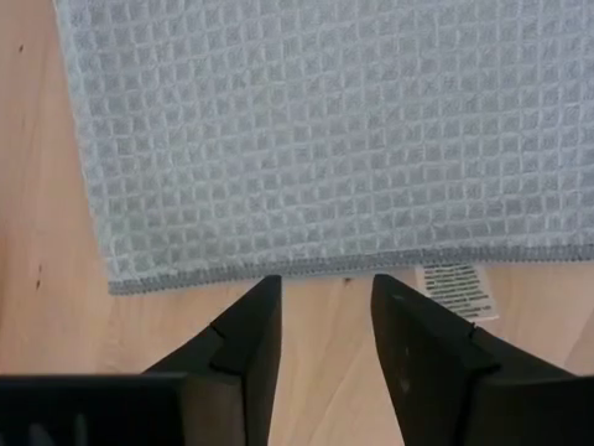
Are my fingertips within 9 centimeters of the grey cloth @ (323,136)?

Yes

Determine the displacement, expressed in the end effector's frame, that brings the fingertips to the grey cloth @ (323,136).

Right by 0.3 centimeters, up by 3.6 centimeters and forward by 5.7 centimeters

